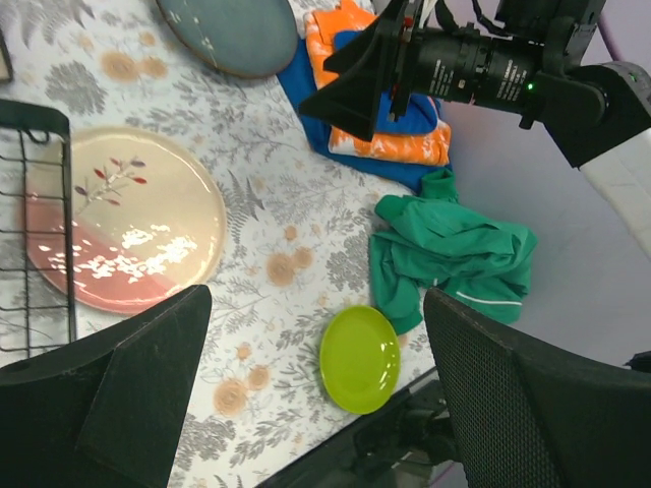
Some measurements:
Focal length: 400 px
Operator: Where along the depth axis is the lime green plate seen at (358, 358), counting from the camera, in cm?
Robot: ~58.1 cm
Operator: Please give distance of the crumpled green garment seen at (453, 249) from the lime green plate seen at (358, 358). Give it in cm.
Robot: ~20.9 cm
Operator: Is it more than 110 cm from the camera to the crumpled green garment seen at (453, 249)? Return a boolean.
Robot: false
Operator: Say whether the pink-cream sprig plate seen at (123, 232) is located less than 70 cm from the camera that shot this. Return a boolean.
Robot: true
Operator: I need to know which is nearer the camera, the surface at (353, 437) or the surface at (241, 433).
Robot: the surface at (241, 433)
